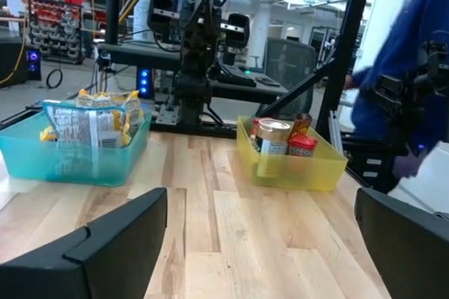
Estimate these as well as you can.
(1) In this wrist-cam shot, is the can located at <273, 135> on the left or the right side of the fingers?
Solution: right
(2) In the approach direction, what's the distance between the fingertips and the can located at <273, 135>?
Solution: 0.396 m
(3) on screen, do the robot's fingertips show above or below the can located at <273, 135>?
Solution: below
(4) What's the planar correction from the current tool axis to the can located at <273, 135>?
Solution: right 0.050 m; down 0.100 m
